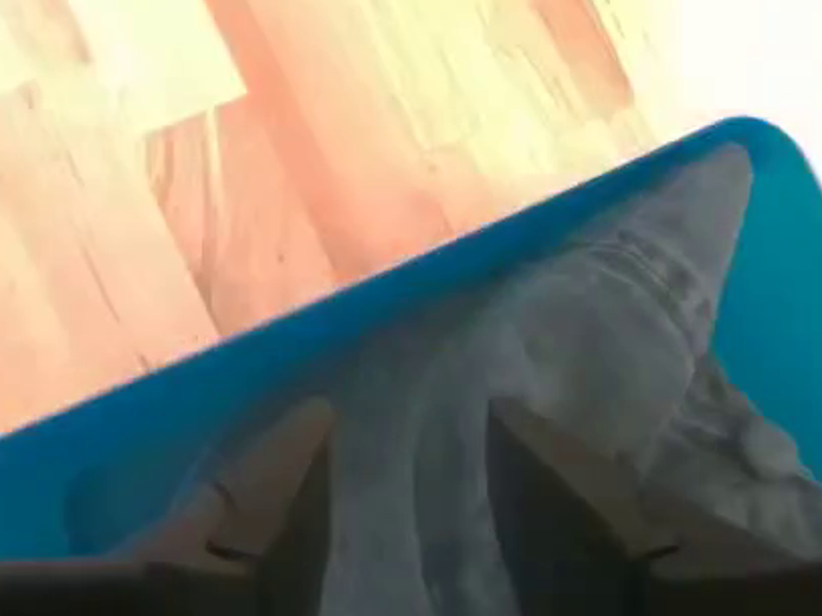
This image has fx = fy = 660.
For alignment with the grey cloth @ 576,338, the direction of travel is right.
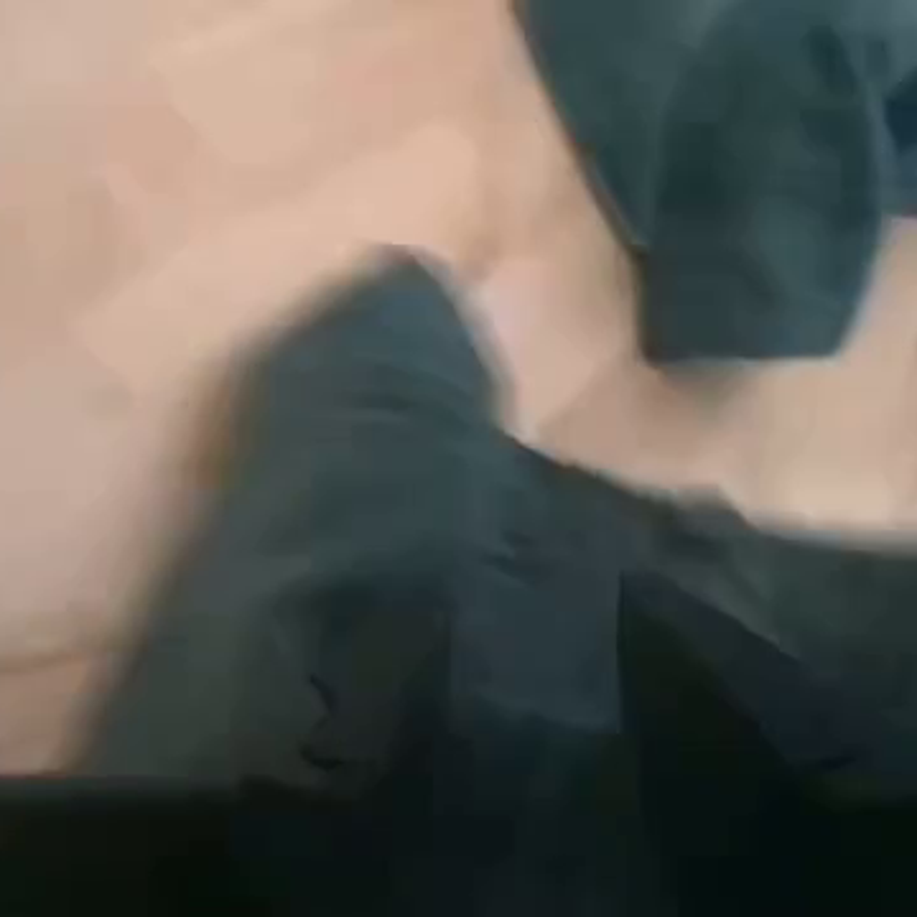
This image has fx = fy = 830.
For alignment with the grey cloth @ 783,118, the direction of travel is right.
